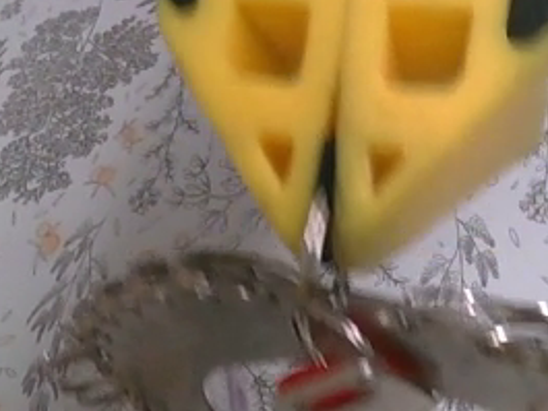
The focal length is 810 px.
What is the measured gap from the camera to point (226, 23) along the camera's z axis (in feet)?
0.33

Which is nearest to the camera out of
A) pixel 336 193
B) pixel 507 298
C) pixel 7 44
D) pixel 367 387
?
pixel 336 193

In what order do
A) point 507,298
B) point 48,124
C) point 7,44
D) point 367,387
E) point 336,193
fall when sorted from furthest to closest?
point 7,44 > point 48,124 > point 507,298 > point 367,387 > point 336,193

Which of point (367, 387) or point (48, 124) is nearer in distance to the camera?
point (367, 387)

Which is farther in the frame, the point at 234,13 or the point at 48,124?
the point at 48,124

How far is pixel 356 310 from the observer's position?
0.11 m

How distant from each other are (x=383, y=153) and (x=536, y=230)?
0.28 m

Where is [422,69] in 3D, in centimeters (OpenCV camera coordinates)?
(2.0, -1.8, 10.7)

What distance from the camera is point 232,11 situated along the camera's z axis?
0.331 ft

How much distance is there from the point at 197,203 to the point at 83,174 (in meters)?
0.08

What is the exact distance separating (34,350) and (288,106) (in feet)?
1.09

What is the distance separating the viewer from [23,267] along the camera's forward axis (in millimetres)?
431

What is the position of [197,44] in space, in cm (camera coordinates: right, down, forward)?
(-0.9, -2.0, 10.2)

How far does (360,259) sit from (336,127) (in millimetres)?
18

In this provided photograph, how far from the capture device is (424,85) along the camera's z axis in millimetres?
111

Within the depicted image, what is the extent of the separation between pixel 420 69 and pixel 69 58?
443 millimetres

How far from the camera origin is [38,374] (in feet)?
1.28

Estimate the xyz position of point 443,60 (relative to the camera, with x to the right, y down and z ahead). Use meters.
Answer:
(0.022, -0.019, 0.104)

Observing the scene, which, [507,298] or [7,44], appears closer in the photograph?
[507,298]

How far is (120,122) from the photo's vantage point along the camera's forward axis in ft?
1.54

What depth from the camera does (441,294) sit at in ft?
1.15

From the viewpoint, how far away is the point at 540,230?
354mm

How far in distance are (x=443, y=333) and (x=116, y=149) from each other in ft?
1.21
